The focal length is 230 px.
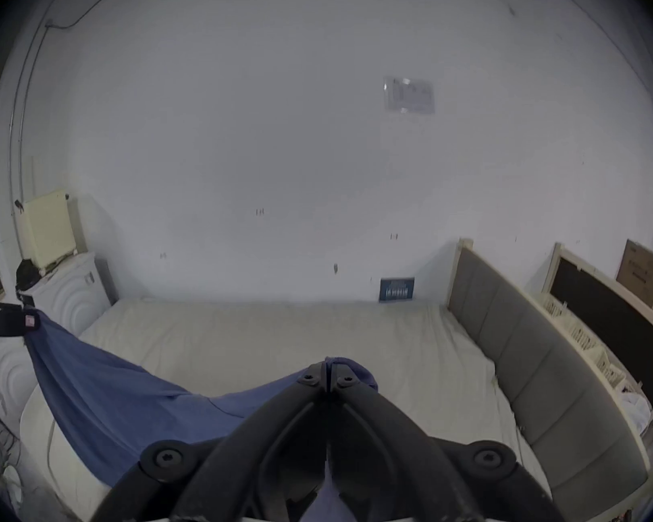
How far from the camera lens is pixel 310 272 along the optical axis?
110.2 centimetres

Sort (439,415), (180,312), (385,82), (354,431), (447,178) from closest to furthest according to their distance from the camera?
1. (354,431)
2. (439,415)
3. (385,82)
4. (447,178)
5. (180,312)

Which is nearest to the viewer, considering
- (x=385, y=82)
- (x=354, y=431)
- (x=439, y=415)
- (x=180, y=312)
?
(x=354, y=431)

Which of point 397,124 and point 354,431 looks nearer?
point 354,431

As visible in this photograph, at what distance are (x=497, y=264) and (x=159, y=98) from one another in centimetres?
200.5

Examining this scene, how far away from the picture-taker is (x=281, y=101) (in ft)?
2.644

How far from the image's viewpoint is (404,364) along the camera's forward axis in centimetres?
71.8

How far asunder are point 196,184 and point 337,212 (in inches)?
27.16

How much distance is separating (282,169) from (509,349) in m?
1.083

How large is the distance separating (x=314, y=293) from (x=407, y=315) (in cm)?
46.6

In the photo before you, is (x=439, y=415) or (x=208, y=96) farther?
(x=208, y=96)

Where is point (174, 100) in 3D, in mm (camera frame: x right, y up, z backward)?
(-738, 784, -769)

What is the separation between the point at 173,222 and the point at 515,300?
4.930 ft

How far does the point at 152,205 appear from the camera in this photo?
3.225 ft

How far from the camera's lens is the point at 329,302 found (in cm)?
113.0

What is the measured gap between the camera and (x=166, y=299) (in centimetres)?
119.2

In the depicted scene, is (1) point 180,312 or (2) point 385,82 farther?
(1) point 180,312

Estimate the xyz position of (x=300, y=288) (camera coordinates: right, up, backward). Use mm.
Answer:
(-130, -136, -1136)

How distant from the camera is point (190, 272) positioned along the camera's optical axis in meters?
1.123

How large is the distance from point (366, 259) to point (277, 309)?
1.613 ft

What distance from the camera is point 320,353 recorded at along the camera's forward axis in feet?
2.629

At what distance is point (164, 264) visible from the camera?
111.1cm

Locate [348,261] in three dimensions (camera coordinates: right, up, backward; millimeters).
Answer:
(102, -3, -1077)
